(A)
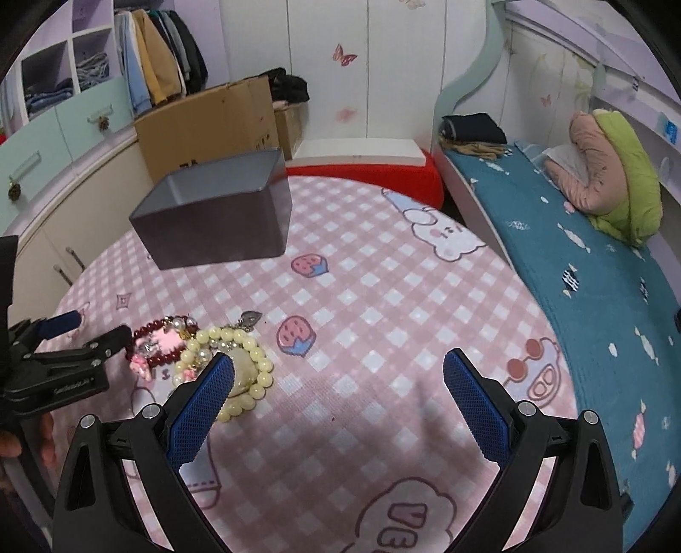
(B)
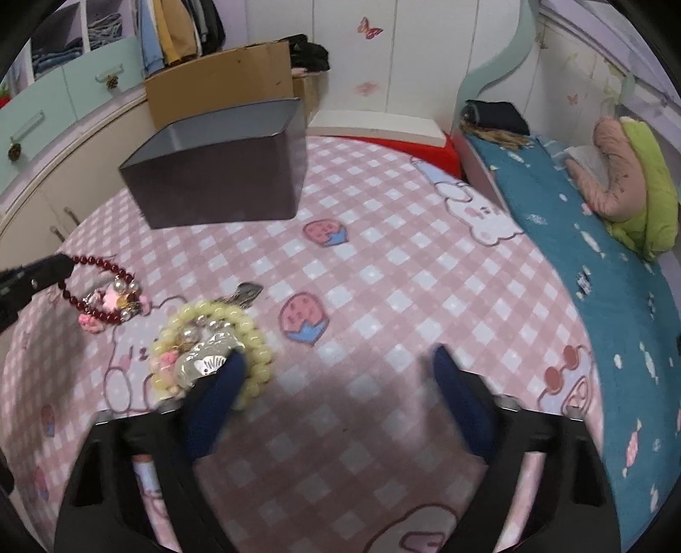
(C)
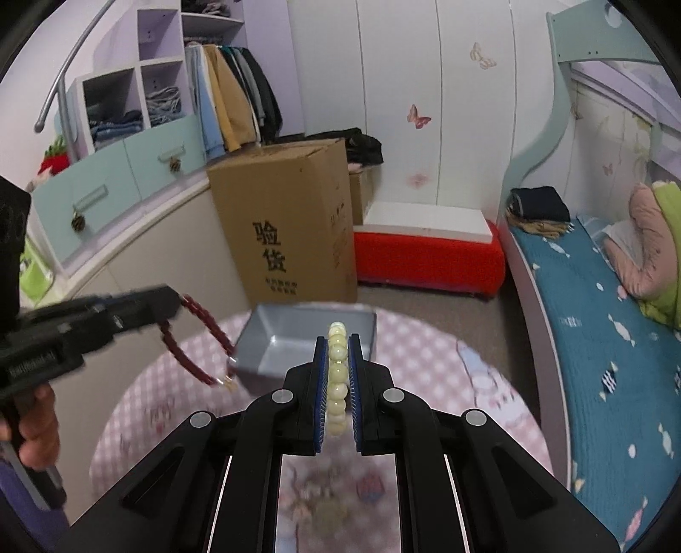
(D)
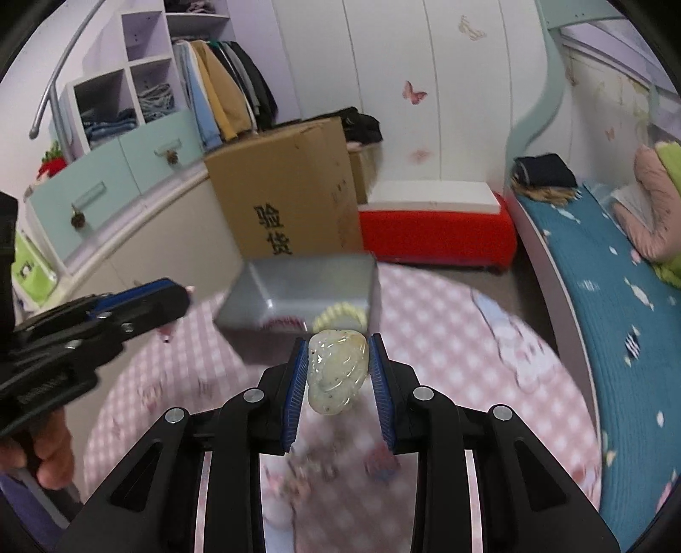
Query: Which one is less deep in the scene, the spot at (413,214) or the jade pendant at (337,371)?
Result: jade pendant at (337,371)
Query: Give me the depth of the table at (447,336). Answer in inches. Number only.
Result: 9.5
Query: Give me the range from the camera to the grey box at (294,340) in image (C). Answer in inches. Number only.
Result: 13.5
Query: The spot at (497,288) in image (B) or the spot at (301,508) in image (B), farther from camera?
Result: spot at (497,288) in image (B)
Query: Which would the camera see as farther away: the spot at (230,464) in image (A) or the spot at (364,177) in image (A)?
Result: spot at (364,177) in image (A)
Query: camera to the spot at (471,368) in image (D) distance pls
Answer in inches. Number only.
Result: 8.2
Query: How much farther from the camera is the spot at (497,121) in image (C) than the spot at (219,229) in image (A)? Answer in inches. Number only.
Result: 30.0
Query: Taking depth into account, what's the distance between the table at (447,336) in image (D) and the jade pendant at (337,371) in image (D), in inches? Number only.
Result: 6.4
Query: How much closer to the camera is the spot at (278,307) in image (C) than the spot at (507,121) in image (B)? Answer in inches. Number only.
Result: 21.9
